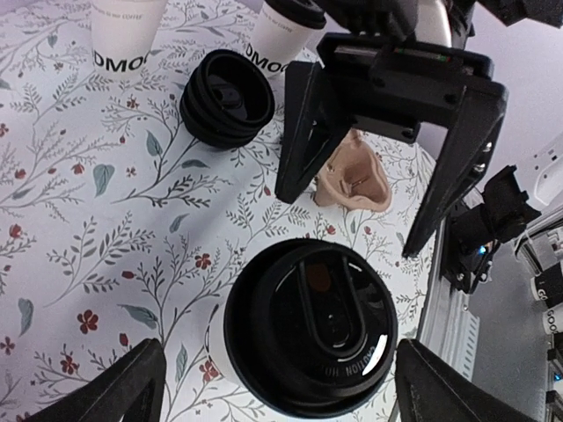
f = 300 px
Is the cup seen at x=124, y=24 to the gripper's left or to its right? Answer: Left
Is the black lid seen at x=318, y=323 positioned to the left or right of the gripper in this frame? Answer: Right
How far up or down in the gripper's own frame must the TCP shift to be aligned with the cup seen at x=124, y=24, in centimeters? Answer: 14.7 centimeters up
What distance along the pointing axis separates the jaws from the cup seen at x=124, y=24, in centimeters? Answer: About 20.7 centimeters
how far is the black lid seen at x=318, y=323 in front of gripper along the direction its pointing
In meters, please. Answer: About 0.024 meters
